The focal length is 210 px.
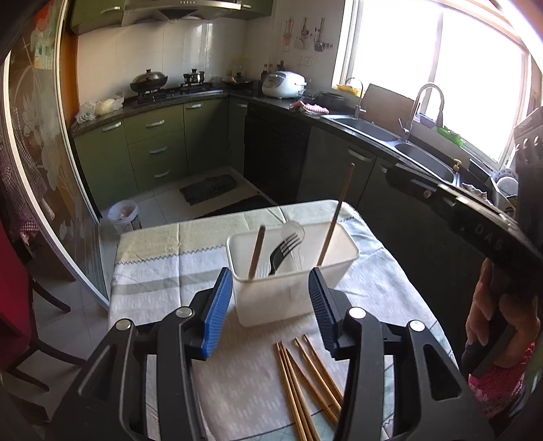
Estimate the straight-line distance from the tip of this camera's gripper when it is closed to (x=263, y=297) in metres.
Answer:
0.102

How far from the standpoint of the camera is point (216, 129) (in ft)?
5.270

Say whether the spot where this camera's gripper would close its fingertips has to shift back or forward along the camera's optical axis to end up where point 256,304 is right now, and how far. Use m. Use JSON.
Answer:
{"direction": "forward", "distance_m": 0.101}

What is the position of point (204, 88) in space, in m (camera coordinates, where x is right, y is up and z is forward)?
(-0.567, 1.162, 1.478)

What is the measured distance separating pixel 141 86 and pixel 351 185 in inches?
64.27

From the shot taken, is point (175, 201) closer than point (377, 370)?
No

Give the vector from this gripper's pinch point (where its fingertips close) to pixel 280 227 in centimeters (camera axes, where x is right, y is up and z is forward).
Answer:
(1.2, 2.9, 11.1)

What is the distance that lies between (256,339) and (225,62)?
2.371 meters

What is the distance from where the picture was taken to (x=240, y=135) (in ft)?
5.158

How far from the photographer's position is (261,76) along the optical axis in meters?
1.605

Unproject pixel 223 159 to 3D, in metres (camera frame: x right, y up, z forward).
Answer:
(-0.438, 0.586, 1.869)

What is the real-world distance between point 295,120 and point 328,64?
0.758 meters

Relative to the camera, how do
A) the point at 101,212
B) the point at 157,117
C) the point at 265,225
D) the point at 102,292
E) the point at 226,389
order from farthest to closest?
the point at 101,212, the point at 157,117, the point at 102,292, the point at 265,225, the point at 226,389

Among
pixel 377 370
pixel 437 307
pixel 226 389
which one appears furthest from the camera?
pixel 437 307

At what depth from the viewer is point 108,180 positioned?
1.224m

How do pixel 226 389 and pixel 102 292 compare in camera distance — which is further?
pixel 102 292

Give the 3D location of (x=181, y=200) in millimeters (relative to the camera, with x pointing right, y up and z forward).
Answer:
(-731, 177, 1621)

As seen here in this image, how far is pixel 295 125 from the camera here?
1.098 metres

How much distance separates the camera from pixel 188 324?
0.073 metres

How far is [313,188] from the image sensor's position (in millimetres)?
1206

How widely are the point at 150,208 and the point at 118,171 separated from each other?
415 mm

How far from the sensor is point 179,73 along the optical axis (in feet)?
4.845

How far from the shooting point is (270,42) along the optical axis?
1.449 m

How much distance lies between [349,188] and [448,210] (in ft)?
3.186

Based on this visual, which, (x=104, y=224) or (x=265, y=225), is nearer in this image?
(x=265, y=225)

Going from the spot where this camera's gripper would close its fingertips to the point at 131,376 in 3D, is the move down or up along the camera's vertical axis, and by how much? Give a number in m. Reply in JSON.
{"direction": "down", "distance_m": 0.019}

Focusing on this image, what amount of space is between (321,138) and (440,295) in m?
1.013
